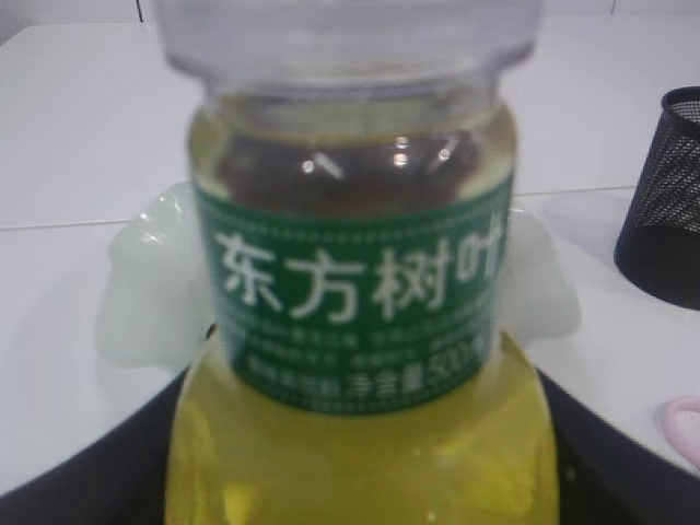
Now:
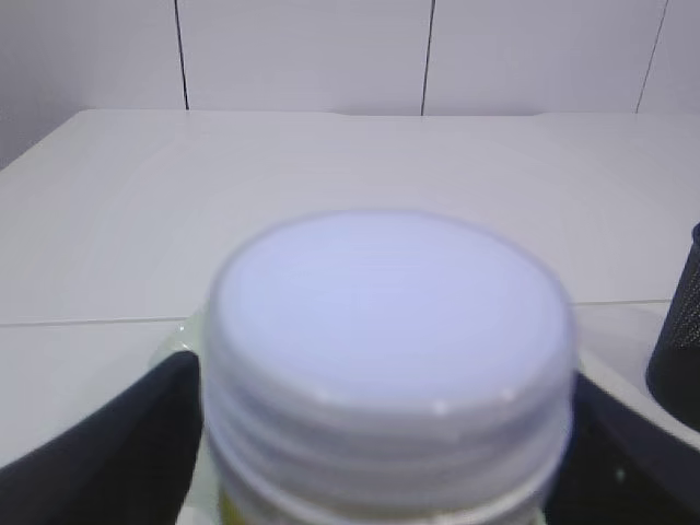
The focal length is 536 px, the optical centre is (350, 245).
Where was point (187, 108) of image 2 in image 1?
[141, 21]
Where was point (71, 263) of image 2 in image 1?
[25, 174]
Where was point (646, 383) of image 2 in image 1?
[615, 263]
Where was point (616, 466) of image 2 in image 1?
on the gripper
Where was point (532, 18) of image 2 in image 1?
out of view
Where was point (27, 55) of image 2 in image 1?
out of view
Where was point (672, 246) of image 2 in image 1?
[645, 138]
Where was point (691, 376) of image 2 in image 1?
[659, 249]
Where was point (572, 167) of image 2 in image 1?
[547, 68]
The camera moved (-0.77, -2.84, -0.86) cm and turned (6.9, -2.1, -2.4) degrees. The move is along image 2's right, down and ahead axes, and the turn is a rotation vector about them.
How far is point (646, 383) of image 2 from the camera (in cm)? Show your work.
In image 1: (615, 263)
Lens distortion: small
With the camera's turn undone = (615, 263) rotated by (-6.9, 2.1, 2.4) degrees = (641, 341)
Parallax in y = 341 − 383 = -42 px
Pixels from centre = 341 − 245 = 96 px
Depth = (focal length × move down − pixels from centre × move ahead) ÷ parallax = (536 × (-2.84) − 96 × (-0.86)) ÷ (-42) = (-1522.24 − (-82.56)) ÷ (-42) = -1439.68 ÷ (-42) = 34.3 cm
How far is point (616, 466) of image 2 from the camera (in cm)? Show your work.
In image 1: it moves with the camera, so can't triangulate
Depth by eye ≈ 8.0 cm
